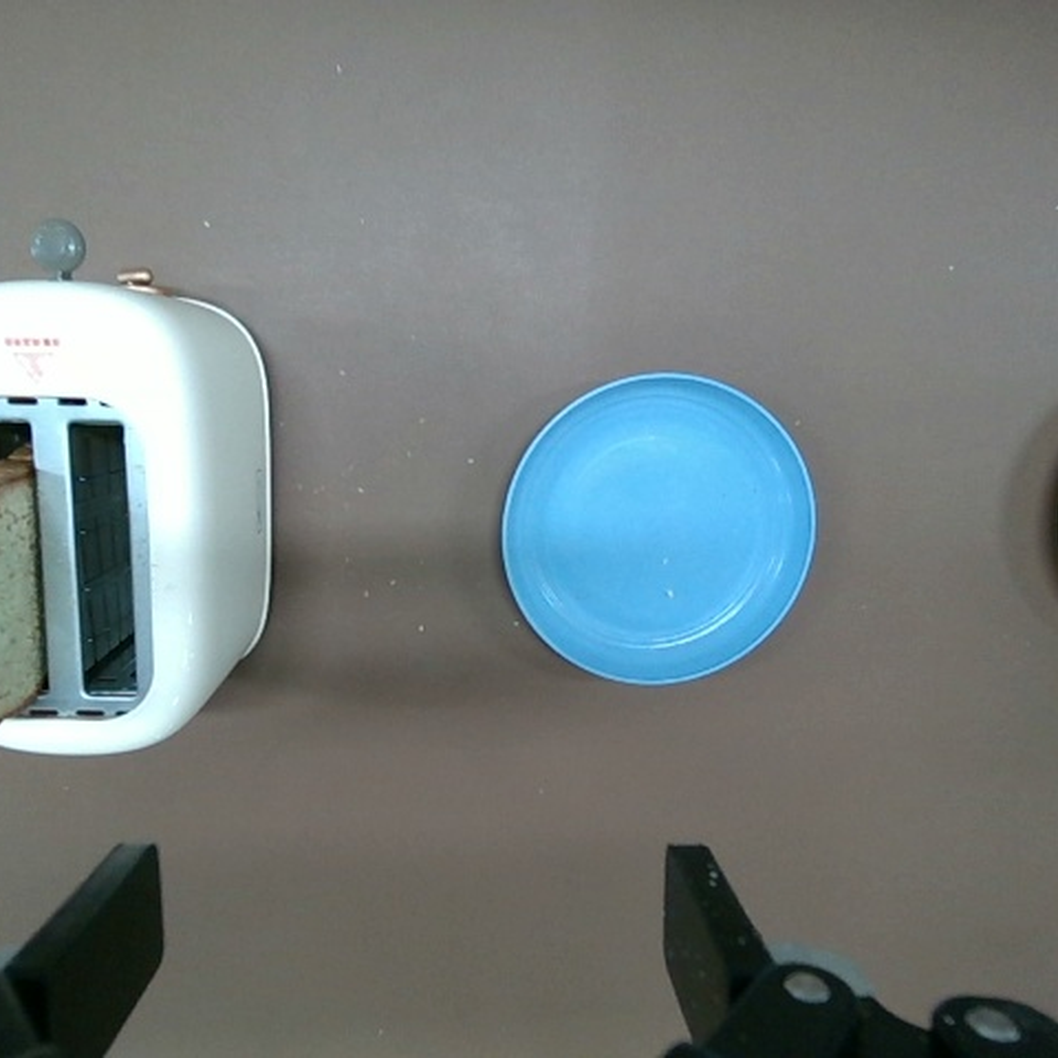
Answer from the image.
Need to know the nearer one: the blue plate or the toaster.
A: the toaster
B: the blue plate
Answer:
A
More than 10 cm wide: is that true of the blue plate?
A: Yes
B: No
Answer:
A
